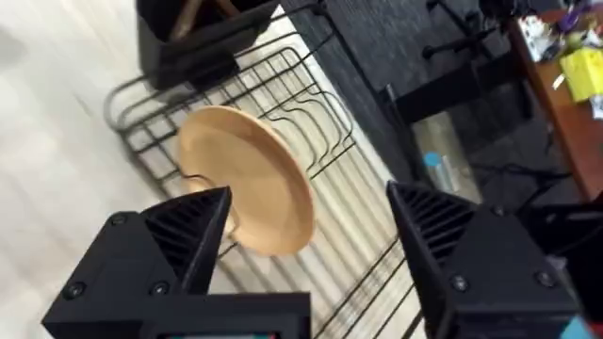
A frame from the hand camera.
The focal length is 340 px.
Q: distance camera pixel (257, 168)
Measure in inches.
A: approximately 13.9 inches
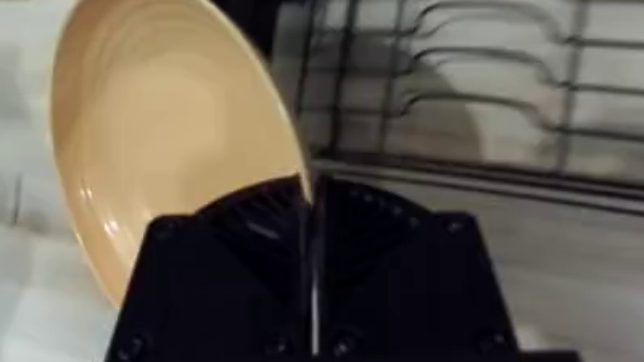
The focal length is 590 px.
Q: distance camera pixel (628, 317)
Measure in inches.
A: approximately 14.3 inches
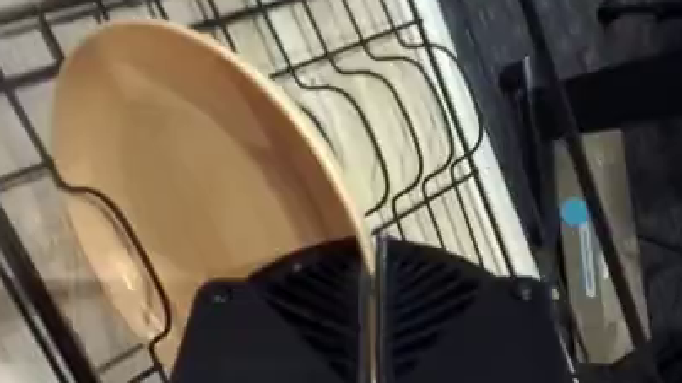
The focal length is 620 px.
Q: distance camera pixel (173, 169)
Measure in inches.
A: approximately 9.2 inches
